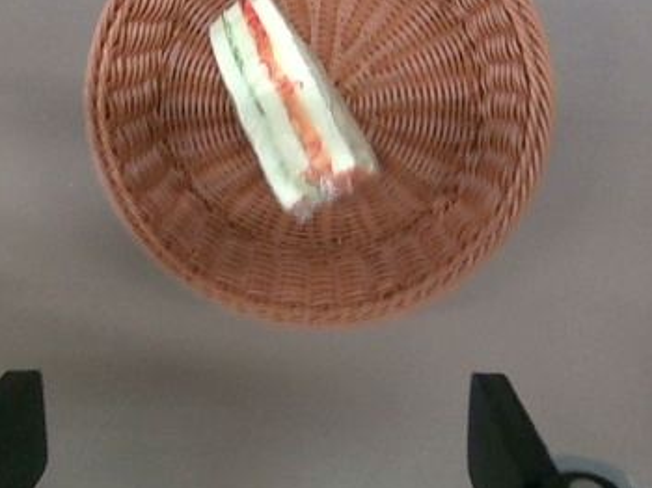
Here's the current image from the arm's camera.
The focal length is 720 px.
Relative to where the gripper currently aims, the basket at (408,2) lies 7.5 centimetres to the right and 9.6 centimetres up.
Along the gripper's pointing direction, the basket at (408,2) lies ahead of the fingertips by 33.2 centimetres.
